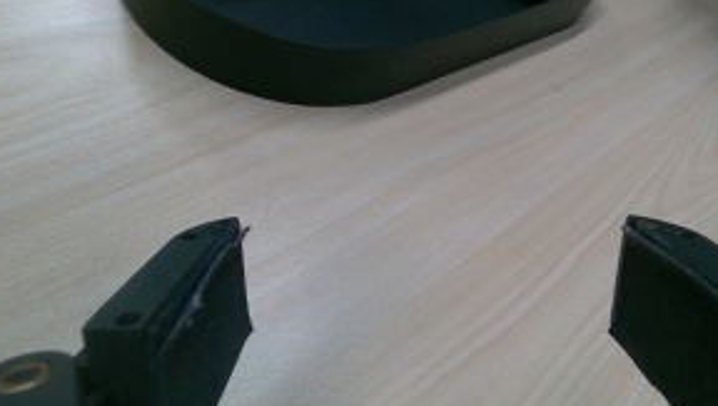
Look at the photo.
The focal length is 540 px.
[request] What is the depth value of the spot at pixel (442, 16)? Roughly is fine.
[reply] 282 mm
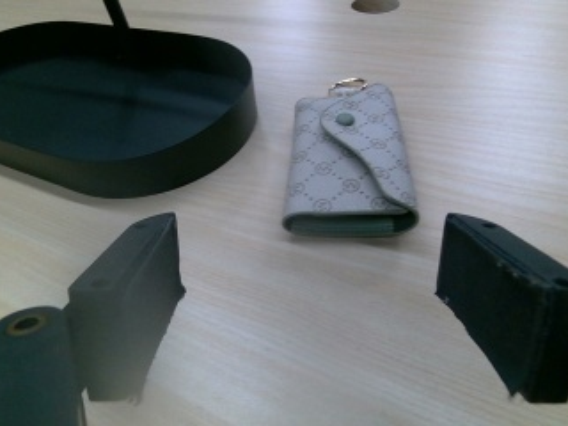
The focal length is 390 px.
[request] What is the depth value of the grey patterned key pouch at (352, 160)? Roughly is fine.
[reply] 200 mm
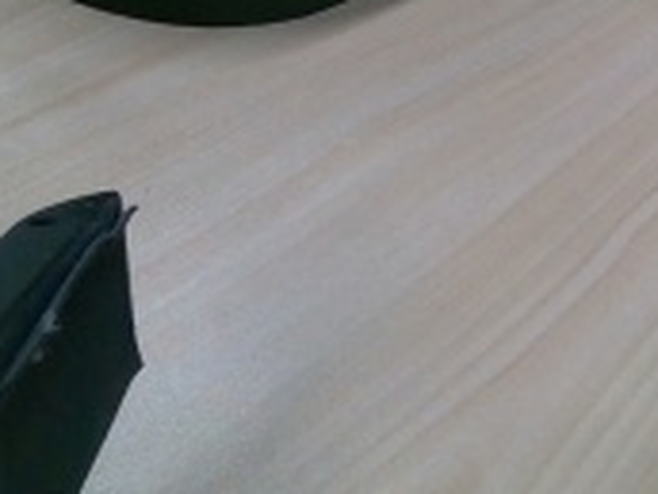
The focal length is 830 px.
[request] What is the depth value of the spot at pixel (262, 59)? Roughly is fine.
[reply] 213 mm
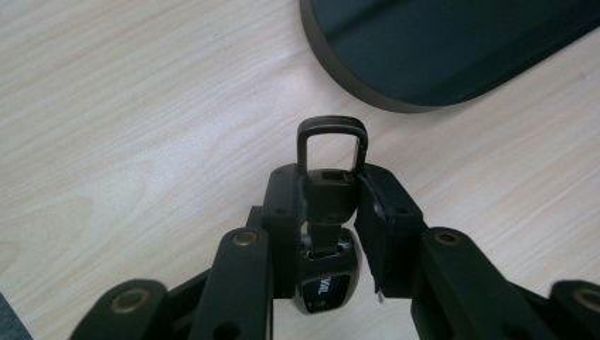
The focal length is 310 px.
[request] What is the depth value of the spot at pixel (82, 170)? Roughly is fine.
[reply] 185 mm
